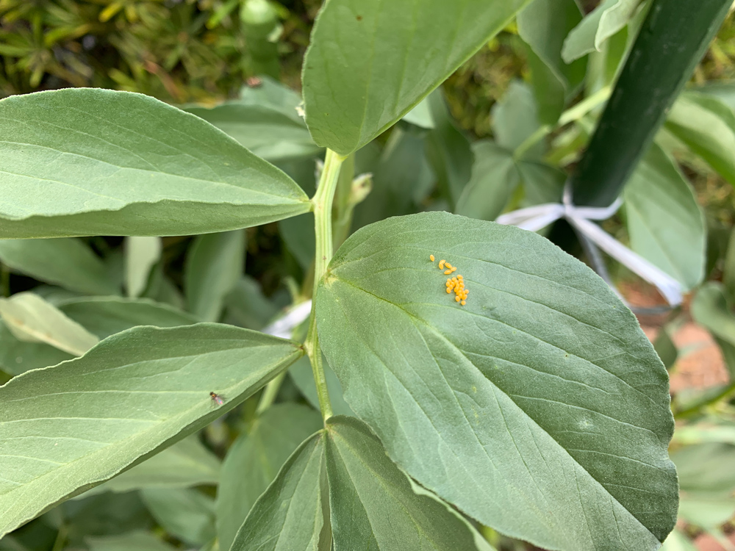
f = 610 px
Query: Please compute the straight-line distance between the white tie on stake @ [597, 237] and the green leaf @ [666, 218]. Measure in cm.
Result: 1.7cm
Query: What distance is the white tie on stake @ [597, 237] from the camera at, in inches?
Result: 6.3in
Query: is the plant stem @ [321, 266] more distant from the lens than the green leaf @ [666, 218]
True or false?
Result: false
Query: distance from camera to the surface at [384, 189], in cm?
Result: 16.8cm
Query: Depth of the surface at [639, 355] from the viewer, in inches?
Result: 3.4in
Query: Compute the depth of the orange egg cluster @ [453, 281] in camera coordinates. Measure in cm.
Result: 8.9cm
